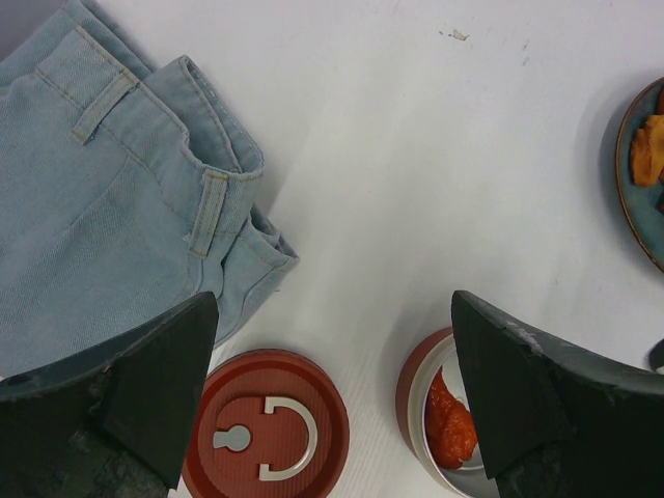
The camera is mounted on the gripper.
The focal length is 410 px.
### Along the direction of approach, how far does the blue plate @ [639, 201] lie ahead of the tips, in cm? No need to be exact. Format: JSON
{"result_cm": 17}

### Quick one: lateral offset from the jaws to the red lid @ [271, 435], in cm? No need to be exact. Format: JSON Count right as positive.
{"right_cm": -4}

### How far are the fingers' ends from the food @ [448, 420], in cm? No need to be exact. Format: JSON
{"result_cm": 18}

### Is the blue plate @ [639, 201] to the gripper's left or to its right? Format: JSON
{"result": "right"}

